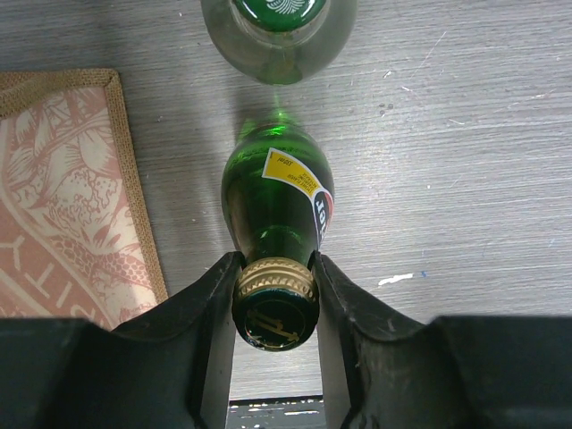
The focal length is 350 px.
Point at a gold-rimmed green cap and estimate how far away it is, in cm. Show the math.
Location: (274, 306)
Endpoints: (275, 257), (275, 350)
Span in the image = 350 - 257 = 93 px
Real span: about 3.0 cm
Distance = focal length * real span / span in the image = 350 * 3.0 / 93 = 11.3 cm
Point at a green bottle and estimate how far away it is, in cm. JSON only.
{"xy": [279, 42], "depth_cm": 11.3}
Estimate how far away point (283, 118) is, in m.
0.261
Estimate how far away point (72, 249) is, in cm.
21.5
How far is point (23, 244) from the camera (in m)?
0.177
